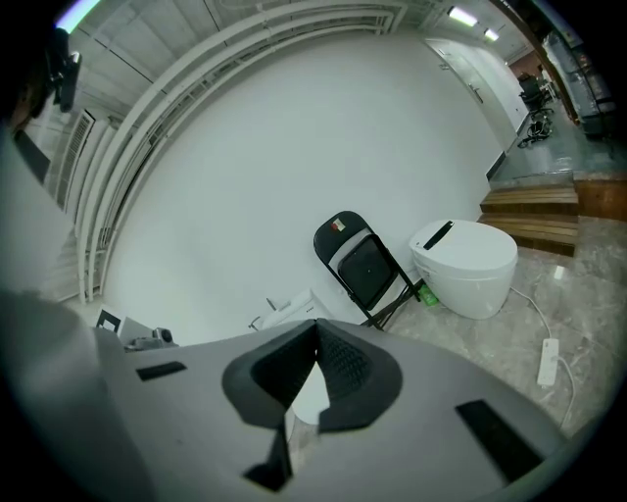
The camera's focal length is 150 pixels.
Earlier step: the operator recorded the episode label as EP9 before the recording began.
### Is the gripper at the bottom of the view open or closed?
The gripper's dark fingers meet at their tips, although there is a gap between them nearer the base, so it appears closed.

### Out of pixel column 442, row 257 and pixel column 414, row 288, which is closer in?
pixel column 442, row 257

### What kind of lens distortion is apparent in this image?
Strong fisheye distortion

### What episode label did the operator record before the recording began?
EP9

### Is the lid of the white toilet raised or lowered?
Lowered

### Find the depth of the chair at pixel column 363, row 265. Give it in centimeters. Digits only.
99.1

